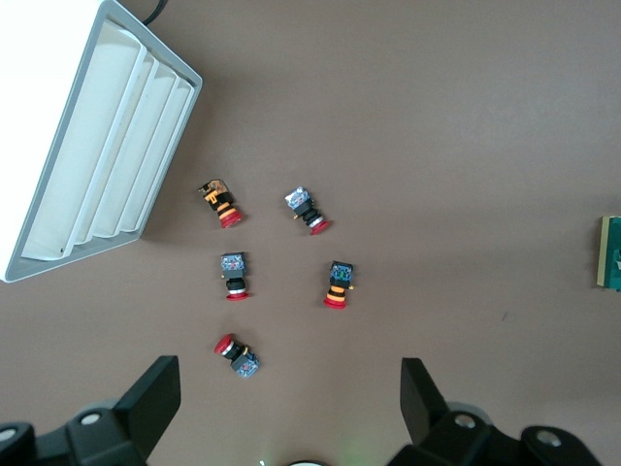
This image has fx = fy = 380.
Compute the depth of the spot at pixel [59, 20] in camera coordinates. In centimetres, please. Maybe 32.2 centimetres.
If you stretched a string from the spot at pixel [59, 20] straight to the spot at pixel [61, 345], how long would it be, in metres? Somewhere around 0.563 metres.
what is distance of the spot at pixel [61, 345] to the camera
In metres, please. 0.667 metres from the camera.
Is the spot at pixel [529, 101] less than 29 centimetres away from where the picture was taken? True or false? false
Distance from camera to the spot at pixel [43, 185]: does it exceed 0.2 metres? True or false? true
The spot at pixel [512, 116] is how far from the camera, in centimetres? The spot at pixel [512, 116] sits about 60.8 centimetres away.
